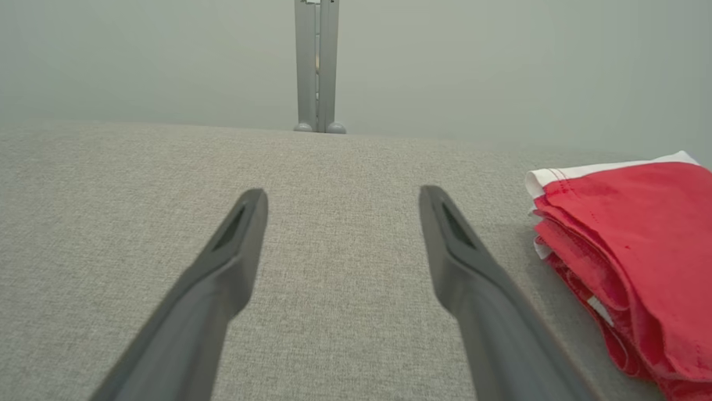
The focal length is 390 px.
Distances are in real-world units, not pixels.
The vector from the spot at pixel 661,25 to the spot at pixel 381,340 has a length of 76.8 cm.
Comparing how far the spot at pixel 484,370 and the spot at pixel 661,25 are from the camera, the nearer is the spot at pixel 484,370.
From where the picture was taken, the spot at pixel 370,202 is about 33.1 cm away.
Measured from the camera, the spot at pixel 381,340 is 22.6 cm away.
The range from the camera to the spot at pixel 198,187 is 32.8 cm.
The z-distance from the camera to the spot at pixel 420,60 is 69.9 cm.
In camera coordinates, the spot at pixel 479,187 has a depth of 36.4 cm.
